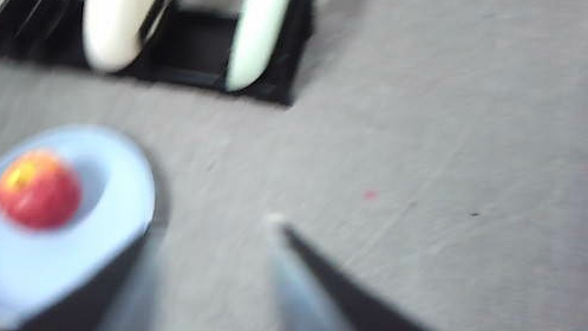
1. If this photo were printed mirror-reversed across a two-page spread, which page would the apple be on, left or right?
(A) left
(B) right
(B)
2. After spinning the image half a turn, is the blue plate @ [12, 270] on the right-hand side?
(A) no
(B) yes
(B)
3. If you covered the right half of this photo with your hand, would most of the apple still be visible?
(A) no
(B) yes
(B)
